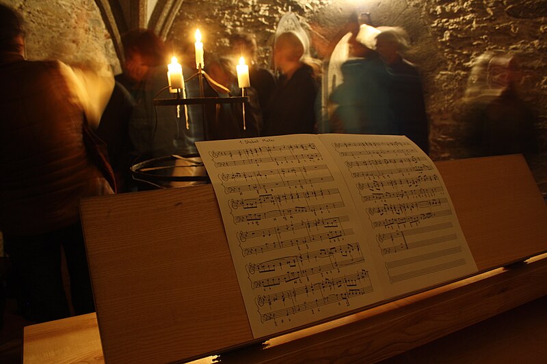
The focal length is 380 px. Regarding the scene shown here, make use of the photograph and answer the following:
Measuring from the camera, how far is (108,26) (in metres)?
2.23

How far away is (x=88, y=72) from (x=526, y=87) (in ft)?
10.5

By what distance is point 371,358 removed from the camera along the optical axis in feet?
2.81

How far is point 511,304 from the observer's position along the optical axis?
3.69ft

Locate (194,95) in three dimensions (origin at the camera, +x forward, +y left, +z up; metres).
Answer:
(2.53, 0.52, 0.57)

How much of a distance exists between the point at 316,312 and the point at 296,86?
7.58ft

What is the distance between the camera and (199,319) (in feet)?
2.34

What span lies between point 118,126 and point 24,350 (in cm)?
161

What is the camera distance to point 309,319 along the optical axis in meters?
0.78

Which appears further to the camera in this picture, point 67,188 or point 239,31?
point 239,31

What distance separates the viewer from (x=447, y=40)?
310 centimetres

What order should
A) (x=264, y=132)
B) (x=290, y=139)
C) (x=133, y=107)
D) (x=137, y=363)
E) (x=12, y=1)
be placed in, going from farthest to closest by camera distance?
1. (x=264, y=132)
2. (x=133, y=107)
3. (x=12, y=1)
4. (x=290, y=139)
5. (x=137, y=363)

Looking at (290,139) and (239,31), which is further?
(239,31)

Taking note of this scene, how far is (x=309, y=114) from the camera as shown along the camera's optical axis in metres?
2.93

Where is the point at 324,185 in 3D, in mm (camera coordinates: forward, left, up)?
(949, -126, -8)

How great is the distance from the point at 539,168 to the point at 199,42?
2837mm

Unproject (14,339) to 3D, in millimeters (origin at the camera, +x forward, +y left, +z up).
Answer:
(2135, 1443, -877)

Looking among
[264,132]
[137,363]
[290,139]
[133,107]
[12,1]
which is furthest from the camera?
[264,132]

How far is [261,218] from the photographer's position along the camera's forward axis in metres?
0.83

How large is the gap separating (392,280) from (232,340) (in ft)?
1.33

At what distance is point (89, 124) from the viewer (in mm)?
2213

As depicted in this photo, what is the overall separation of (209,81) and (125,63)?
2.41ft

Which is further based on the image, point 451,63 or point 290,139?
point 451,63
